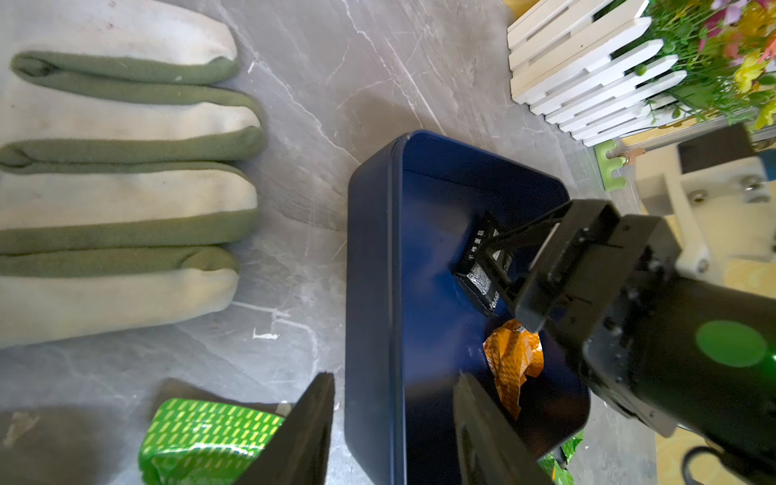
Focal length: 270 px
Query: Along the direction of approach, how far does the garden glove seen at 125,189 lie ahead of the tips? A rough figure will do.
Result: That'd be 5 cm.
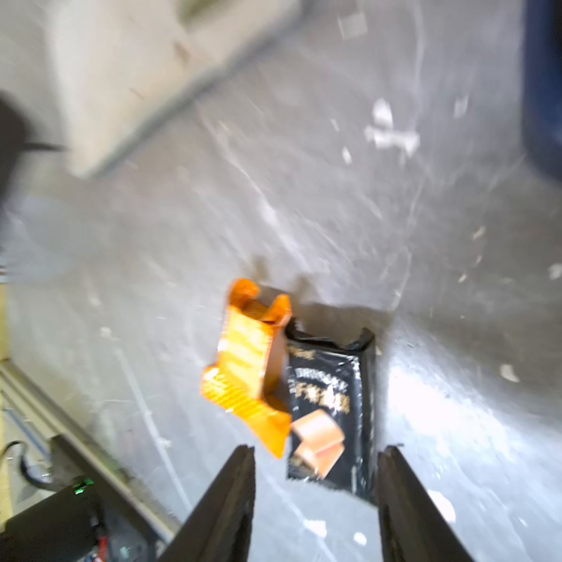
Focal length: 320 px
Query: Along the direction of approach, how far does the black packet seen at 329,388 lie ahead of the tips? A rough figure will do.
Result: That'd be 5 cm.
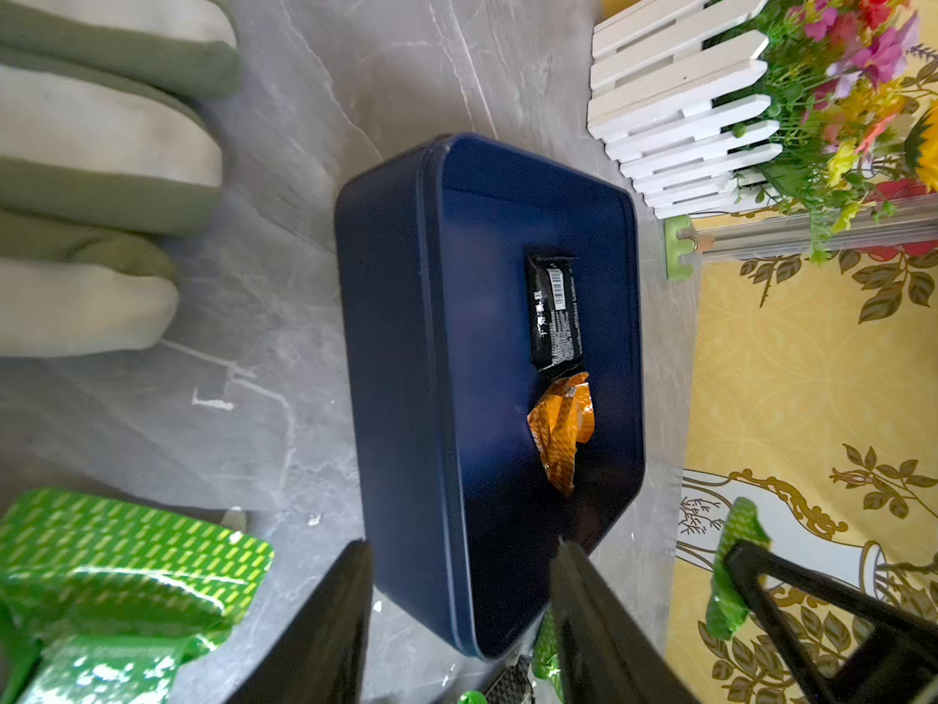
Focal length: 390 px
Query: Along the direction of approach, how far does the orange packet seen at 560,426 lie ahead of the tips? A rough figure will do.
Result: That'd be 14 cm.
